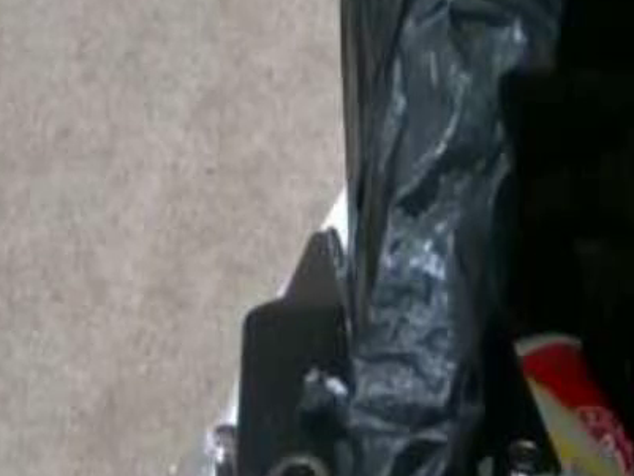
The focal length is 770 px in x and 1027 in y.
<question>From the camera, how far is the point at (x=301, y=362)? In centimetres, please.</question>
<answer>Somewhere near 12.3 centimetres.</answer>
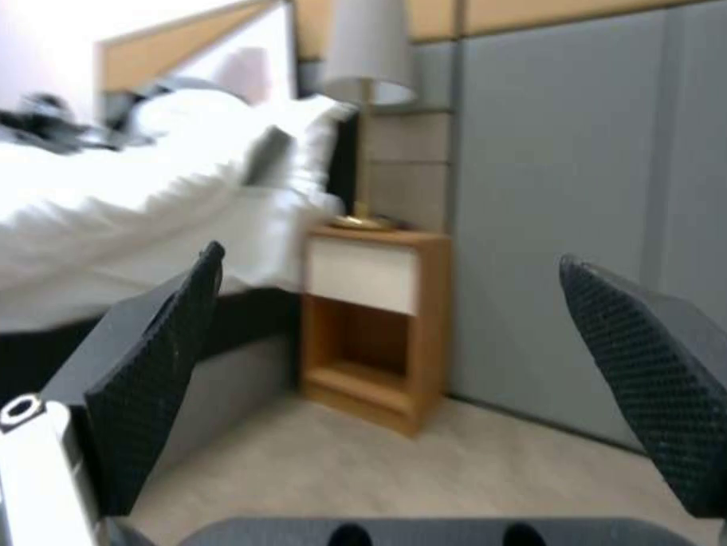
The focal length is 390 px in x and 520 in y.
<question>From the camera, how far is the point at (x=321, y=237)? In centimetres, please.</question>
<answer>Somewhere near 119.3 centimetres.</answer>
